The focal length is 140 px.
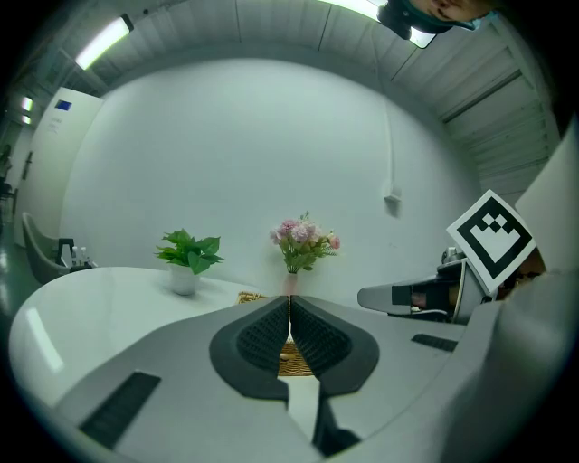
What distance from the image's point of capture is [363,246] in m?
0.613

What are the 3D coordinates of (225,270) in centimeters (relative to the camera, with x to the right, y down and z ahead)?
(-26.7, 17.1, 53.9)

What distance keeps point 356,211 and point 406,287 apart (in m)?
0.573

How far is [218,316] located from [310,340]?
0.202ft

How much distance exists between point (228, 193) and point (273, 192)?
0.195 meters

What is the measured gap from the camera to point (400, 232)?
649 mm

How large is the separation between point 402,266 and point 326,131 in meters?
0.861

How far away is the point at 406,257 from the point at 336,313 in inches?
35.17

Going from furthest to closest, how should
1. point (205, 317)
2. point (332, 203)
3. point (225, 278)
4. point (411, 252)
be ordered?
1. point (411, 252)
2. point (332, 203)
3. point (225, 278)
4. point (205, 317)

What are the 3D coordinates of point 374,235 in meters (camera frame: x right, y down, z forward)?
(0.436, 0.025, 0.623)

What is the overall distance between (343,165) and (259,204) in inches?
17.67

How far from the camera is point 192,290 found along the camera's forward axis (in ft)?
1.151

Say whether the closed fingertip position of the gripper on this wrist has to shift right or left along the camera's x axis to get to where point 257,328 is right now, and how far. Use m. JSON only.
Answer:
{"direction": "left", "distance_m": 0.026}

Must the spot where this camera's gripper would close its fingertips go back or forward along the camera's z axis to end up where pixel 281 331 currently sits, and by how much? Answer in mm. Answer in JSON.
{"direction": "back", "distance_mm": 19}

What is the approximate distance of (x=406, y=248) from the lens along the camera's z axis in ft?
2.152

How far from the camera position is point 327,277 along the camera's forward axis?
1.926ft

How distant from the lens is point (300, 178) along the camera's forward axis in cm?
58.1

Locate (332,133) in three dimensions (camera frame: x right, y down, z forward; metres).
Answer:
(0.228, -0.506, 0.604)

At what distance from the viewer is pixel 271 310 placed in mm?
82

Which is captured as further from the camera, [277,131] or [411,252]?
[411,252]

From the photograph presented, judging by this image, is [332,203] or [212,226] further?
[332,203]

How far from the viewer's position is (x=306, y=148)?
586 mm

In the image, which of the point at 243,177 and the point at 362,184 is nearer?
the point at 243,177

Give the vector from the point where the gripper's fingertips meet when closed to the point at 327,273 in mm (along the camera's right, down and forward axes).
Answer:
(170, 141, 478)

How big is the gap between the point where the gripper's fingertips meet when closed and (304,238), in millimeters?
267

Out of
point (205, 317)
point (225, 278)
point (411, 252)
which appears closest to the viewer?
point (205, 317)

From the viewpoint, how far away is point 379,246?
24.66 inches
